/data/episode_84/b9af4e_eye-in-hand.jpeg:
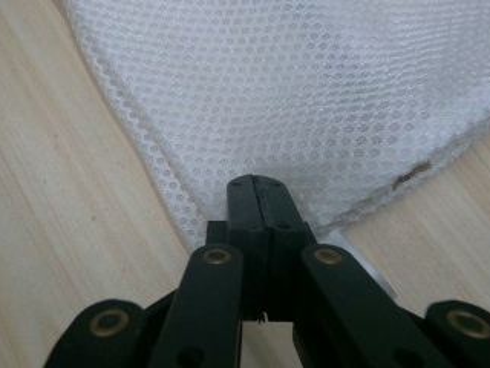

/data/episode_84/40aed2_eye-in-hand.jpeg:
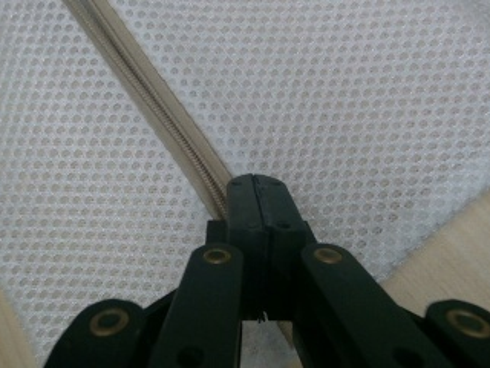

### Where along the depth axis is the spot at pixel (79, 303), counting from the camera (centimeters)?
10.8cm

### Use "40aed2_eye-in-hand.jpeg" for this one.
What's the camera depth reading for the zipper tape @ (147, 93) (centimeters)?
11.9cm

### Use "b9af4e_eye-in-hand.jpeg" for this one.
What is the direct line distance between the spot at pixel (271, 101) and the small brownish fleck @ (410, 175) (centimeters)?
5.3cm

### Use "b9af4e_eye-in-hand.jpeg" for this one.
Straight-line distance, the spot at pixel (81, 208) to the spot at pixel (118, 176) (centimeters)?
1.7cm

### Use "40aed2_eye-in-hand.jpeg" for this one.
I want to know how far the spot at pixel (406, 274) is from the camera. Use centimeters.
11.1cm

